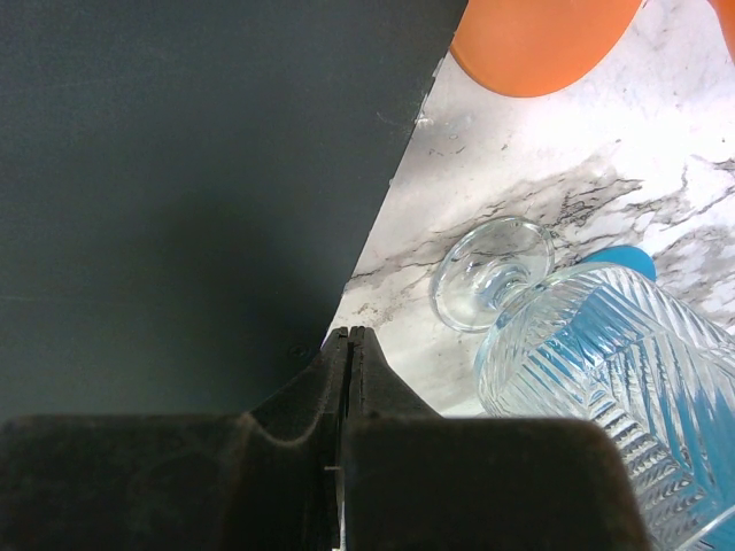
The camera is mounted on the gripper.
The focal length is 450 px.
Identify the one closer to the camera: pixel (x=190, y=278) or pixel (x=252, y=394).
Pixel (x=190, y=278).
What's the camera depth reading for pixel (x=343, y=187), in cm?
Around 9.8 cm.
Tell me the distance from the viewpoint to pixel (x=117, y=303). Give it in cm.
Around 9.7 cm.
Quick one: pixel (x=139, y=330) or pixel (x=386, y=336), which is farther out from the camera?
Pixel (x=386, y=336).
